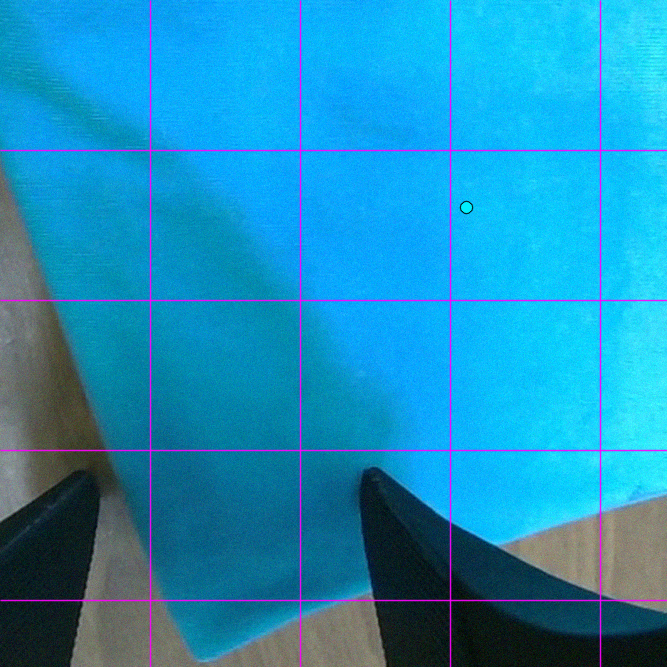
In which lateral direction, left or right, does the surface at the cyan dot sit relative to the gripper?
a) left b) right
b
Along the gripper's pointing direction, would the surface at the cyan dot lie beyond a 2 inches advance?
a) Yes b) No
b
